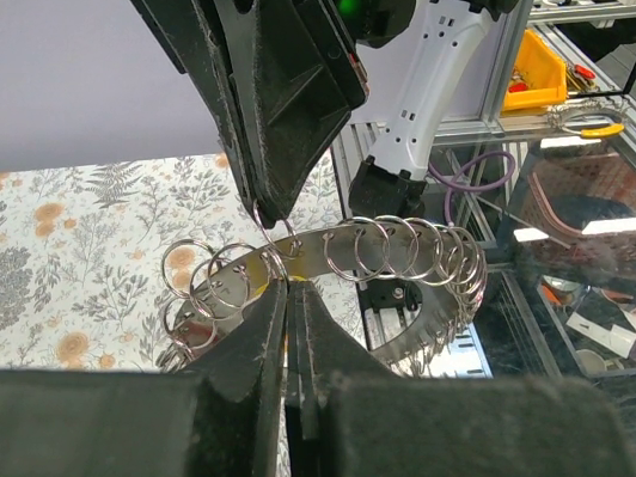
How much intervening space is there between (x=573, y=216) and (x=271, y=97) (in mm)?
676

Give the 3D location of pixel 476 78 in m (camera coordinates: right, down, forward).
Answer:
(0.281, -0.285, 0.830)

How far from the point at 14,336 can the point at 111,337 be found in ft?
0.428

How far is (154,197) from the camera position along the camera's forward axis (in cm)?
75.8

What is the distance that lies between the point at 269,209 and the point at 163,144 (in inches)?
30.72

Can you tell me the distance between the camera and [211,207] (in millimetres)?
738

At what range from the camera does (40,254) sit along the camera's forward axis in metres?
0.679

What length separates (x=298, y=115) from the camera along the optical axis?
0.185 m

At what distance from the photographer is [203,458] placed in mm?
35

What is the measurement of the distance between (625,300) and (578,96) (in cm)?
50.4

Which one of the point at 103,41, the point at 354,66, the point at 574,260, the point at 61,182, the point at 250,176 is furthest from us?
the point at 61,182

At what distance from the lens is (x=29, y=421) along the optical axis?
0.031 m

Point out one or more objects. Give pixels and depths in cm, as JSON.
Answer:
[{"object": "yellow plastic parts bin", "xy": [533, 71], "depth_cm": 93.8}]

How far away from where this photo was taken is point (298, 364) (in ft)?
0.267

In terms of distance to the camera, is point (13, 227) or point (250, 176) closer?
point (250, 176)

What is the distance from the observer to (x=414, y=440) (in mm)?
31

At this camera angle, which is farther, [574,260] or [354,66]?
[574,260]

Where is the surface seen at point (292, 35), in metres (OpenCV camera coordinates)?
(-0.011, -0.083, 0.187)
